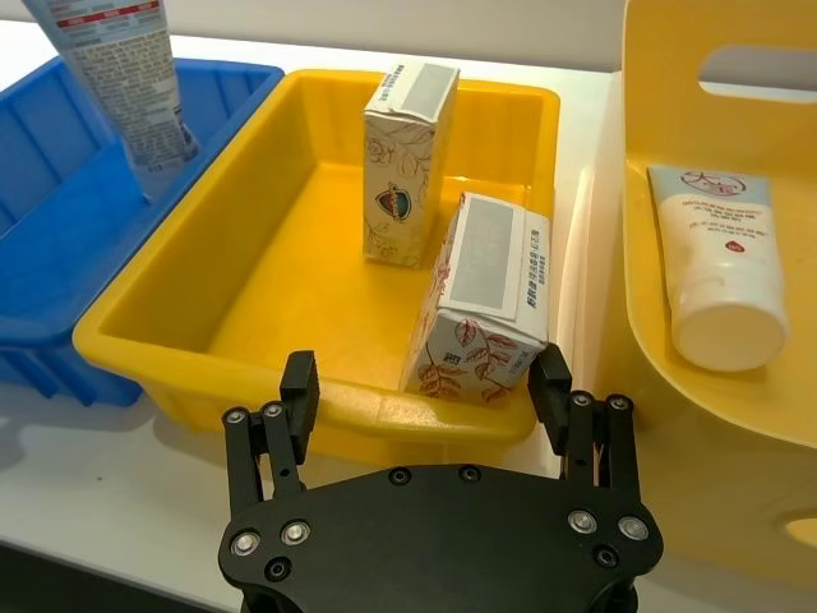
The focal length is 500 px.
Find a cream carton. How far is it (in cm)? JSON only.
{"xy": [406, 158], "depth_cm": 23.4}
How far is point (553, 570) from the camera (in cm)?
9.8
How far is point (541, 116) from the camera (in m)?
0.285
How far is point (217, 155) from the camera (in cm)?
26.2
